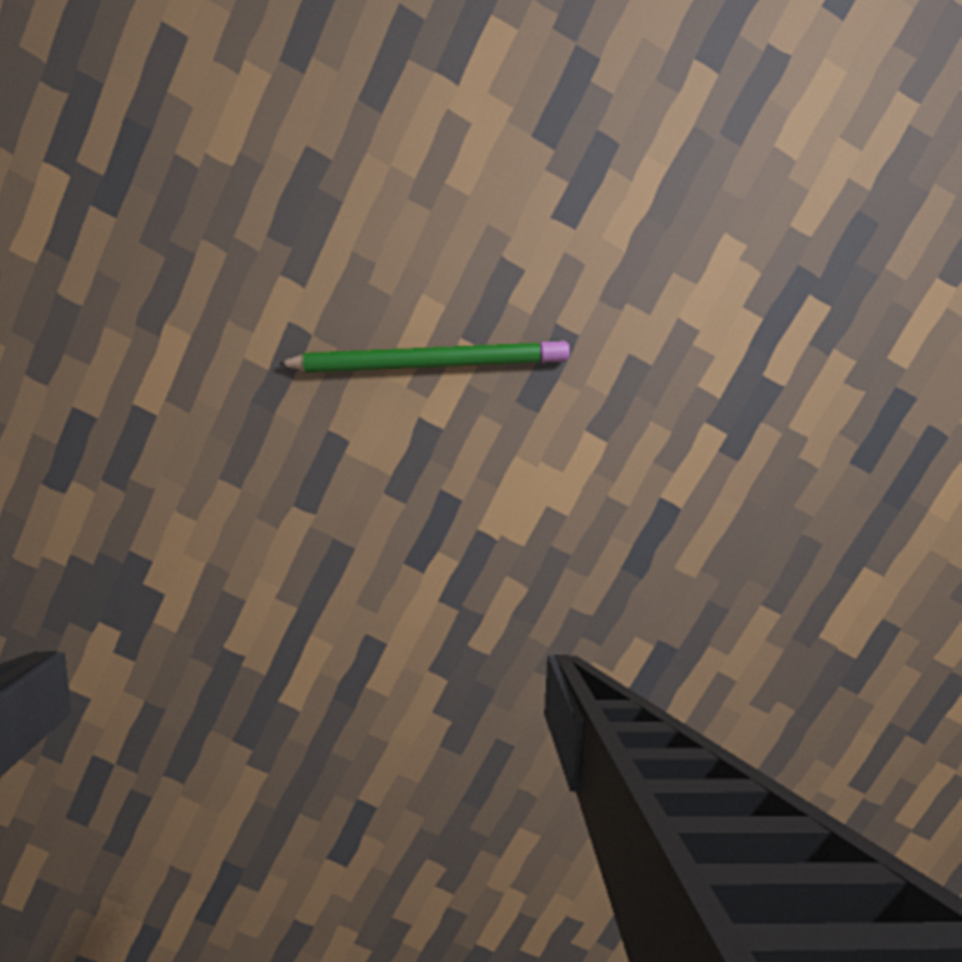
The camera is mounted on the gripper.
Query: You're trying to reach the pen. Move left or right?
Result: right
Query: how much further forward from the fingertips to the pen
Result: 164 millimeters
Query: How far is the point at (519,322) displaced sideways from the gripper fingers?
Result: right: 59 millimeters
Query: How much do the fingers need to go left or right to get in line with the point at (300,217)?
Result: left: 33 millimeters
Query: What direction, left or right, puts the gripper in line with the point at (62,393)?
Result: left
Query: Along the approach axis only, how far from the fingertips to the point at (62,393)?
Result: 174 millimeters
Query: Along the approach direction, how far is the point at (300,217) past the fingertips?
Result: 174 millimeters
